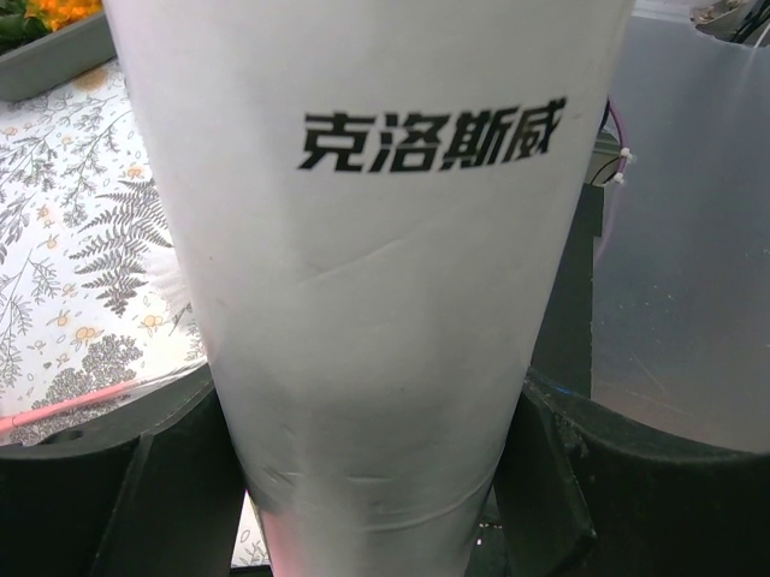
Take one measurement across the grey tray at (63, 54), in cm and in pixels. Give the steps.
Real span: about 5.3 cm
Edges: (44, 38), (63, 81)
Span in pixels = sqrt((63 - 44)^2 + (81 - 38)^2) = 47 px
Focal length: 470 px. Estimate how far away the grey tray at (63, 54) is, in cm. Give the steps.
Distance = focal length * real span / span in pixels = 470 * 5.3 / 47 = 53.0 cm
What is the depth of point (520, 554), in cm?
10.8
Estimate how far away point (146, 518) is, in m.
0.074
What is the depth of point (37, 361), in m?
0.407
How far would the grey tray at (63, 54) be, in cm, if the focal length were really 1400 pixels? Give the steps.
Distance = focal length * real span / span in pixels = 1400 * 5.3 / 47 = 157.9 cm
